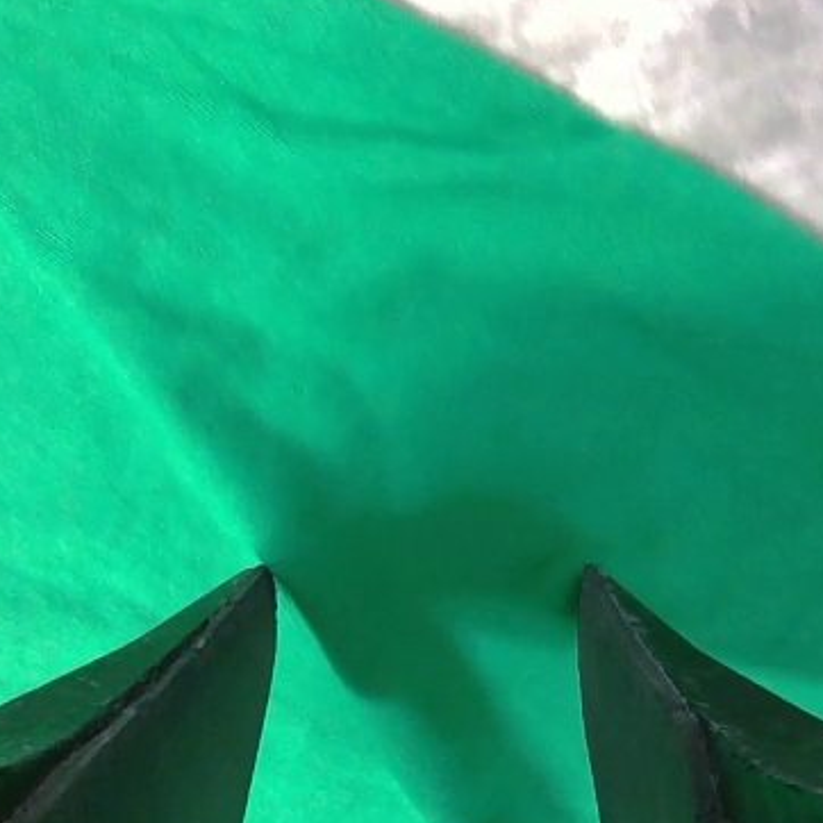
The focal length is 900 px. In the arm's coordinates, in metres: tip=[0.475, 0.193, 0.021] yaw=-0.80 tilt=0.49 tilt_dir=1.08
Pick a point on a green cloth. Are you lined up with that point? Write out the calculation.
Green cloth: at (151, 267)
Where the gripper would land: (425, 584)
Offset right in the image: about -0.041 m
Offset up in the image: about 0.052 m
Image right, in the arm's axes = (cos(yaw), sin(yaw)) = (cos(-0.80), sin(-0.80)) = (0.697, -0.717)
Image up, in the arm's axes = (-sin(yaw), cos(yaw)) = (0.717, 0.697)
Move = offset right * image right + offset up * image up = -0.041 * (0.697, -0.717) + 0.052 * (0.717, 0.697) = (0.009, 0.066) m
Target = tip + move = (0.475, 0.193) + (0.009, 0.066) = (0.484, 0.259) m
Distance to move = sqrt(0.009^2 + 0.066^2) = 0.067 m
Lined up (within 0.02 m)? 0.067 >= 0.02, so no
